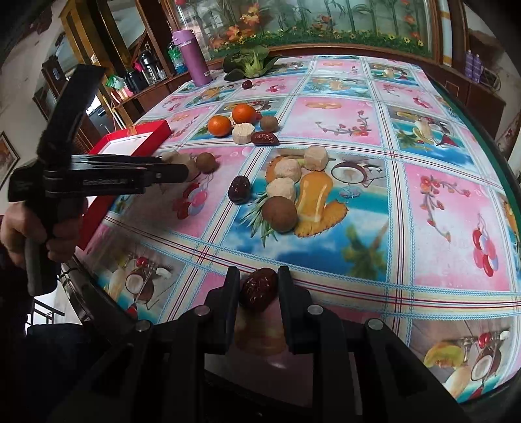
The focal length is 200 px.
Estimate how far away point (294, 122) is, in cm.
23.7
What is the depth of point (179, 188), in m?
0.210
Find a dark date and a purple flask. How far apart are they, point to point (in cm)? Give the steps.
Dark date: at (259, 290), depth ≈ 11.3 cm
Purple flask: at (194, 58), depth ≈ 44.8 cm
Gap in the image plane ≈ 57.9 cm
Depth gap = 44.8 − 11.3 = 33.5 cm
Distance = √(gap in the image plane² + depth gap²) = √(57.9² + 33.5²) = 66.9 cm
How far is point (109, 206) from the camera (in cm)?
23.4
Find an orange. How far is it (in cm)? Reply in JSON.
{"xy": [219, 125], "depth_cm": 24.0}
